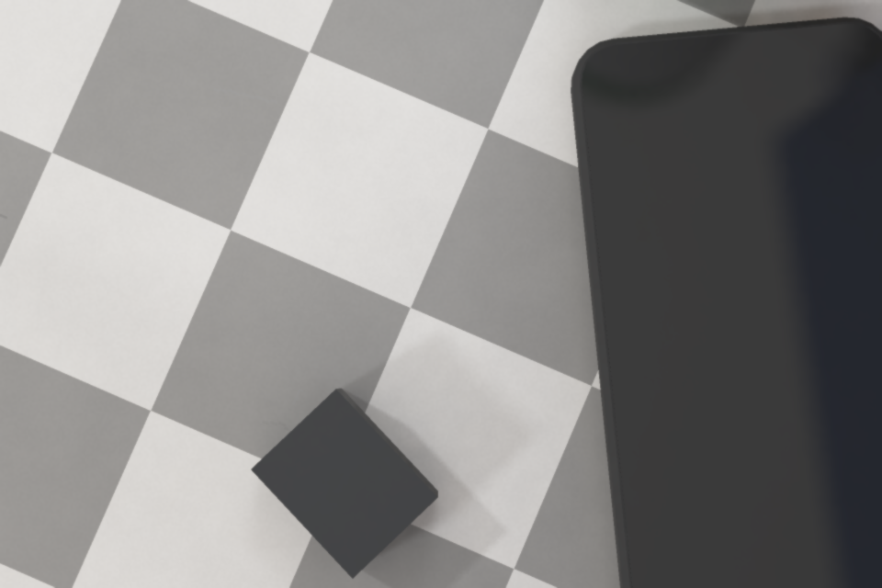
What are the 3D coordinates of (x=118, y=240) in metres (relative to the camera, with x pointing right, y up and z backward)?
(-0.075, 0.013, -0.326)

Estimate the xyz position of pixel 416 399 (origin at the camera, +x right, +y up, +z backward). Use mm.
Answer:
(-6, -24, -324)

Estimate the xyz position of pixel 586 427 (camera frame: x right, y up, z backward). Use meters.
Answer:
(0.034, -0.031, -0.324)

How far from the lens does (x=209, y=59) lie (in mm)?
329

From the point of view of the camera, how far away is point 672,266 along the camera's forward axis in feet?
1.042

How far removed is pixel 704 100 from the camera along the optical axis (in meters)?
0.320

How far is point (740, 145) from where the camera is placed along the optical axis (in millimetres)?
319

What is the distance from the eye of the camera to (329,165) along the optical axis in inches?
12.88

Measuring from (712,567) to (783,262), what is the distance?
7.1 centimetres

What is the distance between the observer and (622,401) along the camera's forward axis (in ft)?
1.036

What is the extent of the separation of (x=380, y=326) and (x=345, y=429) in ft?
0.099

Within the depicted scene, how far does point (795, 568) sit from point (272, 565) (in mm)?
119

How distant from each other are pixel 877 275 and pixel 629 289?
0.057m

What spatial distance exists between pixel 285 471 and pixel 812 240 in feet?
0.427

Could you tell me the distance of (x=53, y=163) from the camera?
1.073 feet

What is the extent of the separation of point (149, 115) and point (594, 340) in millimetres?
117

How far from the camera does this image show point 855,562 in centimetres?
31.4

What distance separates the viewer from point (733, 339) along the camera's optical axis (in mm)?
317
